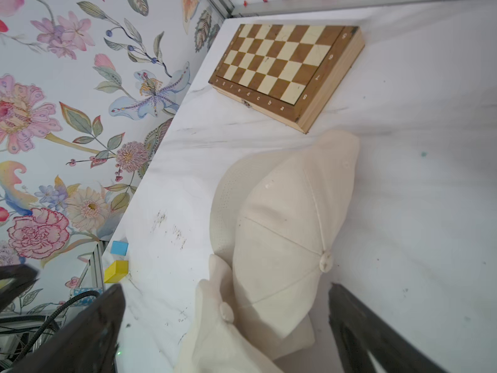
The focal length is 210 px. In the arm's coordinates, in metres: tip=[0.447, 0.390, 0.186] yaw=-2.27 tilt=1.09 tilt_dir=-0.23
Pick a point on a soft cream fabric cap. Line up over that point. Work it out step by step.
Soft cream fabric cap: at (295, 206)
Going straight down, the gripper lands at: (298, 294)
Gap right in the image: about 0.008 m
Gap up in the image: about 0.059 m
Image right, in the arm's axes = (cos(yaw), sin(yaw)) = (cos(-2.27), sin(-2.27)) = (-0.644, -0.765)
Image up, in the arm's axes = (-sin(yaw), cos(yaw)) = (0.765, -0.644)
Move = gap right * image right + gap up * image up = 0.008 * (-0.644, -0.765) + 0.059 * (0.765, -0.644) = (0.040, -0.044) m
New position = tip + move = (0.447, 0.390) + (0.040, -0.044) = (0.487, 0.346) m
Distance to move = sqrt(0.040^2 + (-0.044)^2) = 0.059 m
Lined up already (within 0.02 m)? 0.059 >= 0.02, so no
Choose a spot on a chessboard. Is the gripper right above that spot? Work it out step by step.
Chessboard: at (283, 67)
Going straight down, the gripper lands at: (298, 294)
Gap right in the image: about 0.000 m
Gap up in the image: about 0.258 m
Image right, in the arm's axes = (cos(yaw), sin(yaw)) = (cos(-2.27), sin(-2.27)) = (-0.644, -0.765)
Image up, in the arm's axes = (-sin(yaw), cos(yaw)) = (0.765, -0.644)
Move = gap right * image right + gap up * image up = 0.000 * (-0.644, -0.765) + 0.258 * (0.765, -0.644) = (0.197, -0.166) m
New position = tip + move = (0.447, 0.390) + (0.197, -0.166) = (0.644, 0.224) m
Distance to move = sqrt(0.197^2 + (-0.166)^2) = 0.258 m
Lined up (within 0.02 m)? 0.258 >= 0.02, so no
